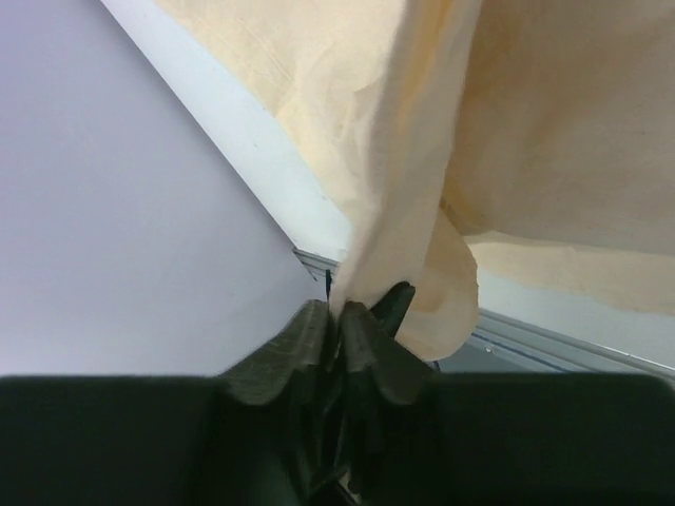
[INFO] the surface at (205, 279) minus the surface at (33, 181) depth: 14.9 cm.
[INFO] nearer to lens (the surface at (128, 123) / the surface at (224, 411)): The surface at (224, 411).
[INFO] depth to the surface at (215, 116): 61.2 cm.
[INFO] the surface at (155, 233) depth estimate: 74.3 cm.
[INFO] true distance the surface at (155, 233) to the surface at (224, 411): 77.8 cm.
[INFO] the surface at (84, 227) depth value: 68.8 cm.
[INFO] dist the surface at (33, 181) to the surface at (128, 123): 17.2 cm.
